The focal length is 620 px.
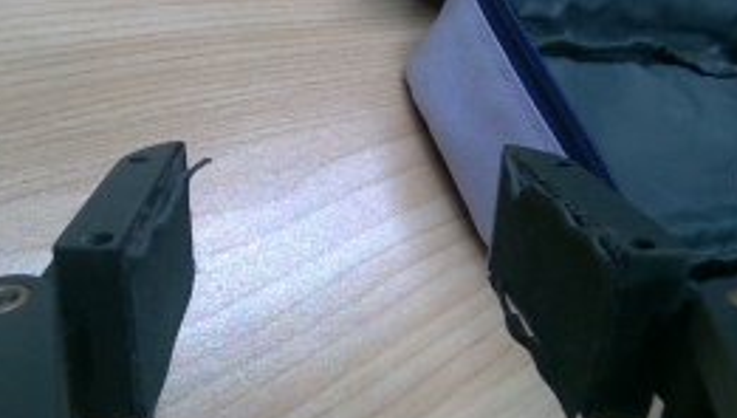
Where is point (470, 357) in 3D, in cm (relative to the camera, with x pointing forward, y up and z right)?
(16.7, -3.9, 2.7)

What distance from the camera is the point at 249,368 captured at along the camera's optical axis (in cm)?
13.9

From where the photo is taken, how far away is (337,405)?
0.472 feet

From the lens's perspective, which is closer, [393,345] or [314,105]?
[393,345]

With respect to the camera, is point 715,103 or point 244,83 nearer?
point 244,83

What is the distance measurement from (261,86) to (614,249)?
12.5 cm

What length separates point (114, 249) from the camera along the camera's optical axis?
0.07m

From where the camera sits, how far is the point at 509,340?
17.6 centimetres

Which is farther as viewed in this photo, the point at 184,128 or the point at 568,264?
the point at 184,128

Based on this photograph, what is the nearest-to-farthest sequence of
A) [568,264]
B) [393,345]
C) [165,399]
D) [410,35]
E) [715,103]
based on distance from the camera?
[568,264]
[165,399]
[393,345]
[410,35]
[715,103]

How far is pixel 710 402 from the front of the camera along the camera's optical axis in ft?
0.24

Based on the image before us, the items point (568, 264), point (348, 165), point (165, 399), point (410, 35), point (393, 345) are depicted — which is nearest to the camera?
point (568, 264)

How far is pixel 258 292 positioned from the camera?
5.83 inches

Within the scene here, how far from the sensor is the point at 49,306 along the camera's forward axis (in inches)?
2.65

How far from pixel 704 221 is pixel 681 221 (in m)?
0.01

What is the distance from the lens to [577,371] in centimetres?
8.7

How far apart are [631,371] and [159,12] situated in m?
0.15

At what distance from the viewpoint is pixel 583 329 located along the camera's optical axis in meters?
0.09

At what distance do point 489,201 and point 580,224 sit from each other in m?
0.09

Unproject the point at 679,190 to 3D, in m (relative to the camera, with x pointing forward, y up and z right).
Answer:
(0.233, 0.007, 0.111)

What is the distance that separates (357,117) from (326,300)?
63 millimetres

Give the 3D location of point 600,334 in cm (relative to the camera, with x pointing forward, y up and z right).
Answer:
(8.2, -1.6, 2.9)

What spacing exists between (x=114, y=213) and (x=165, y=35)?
0.11 metres
